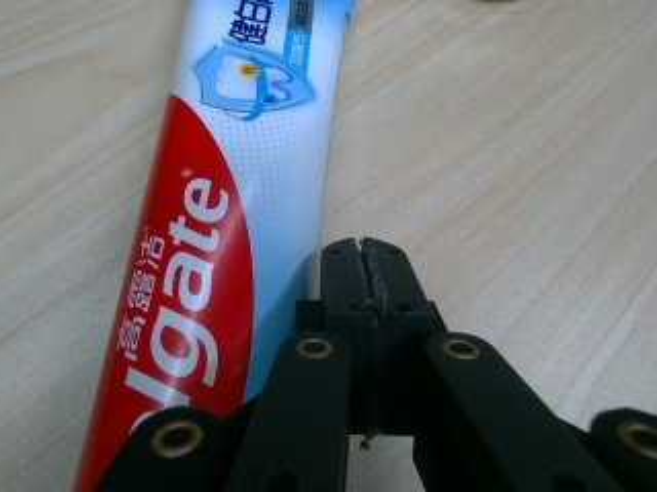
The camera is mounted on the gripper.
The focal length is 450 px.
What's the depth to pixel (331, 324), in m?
Approximately 0.078 m.
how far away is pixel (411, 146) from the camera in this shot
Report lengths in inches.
It's 5.8 in away.
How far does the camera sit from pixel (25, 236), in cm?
11.7 cm.
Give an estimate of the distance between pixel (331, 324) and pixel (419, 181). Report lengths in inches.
approx 3.1 in
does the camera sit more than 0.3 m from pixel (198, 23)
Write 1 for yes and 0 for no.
0
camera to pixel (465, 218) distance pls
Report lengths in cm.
It's 14.0 cm away.
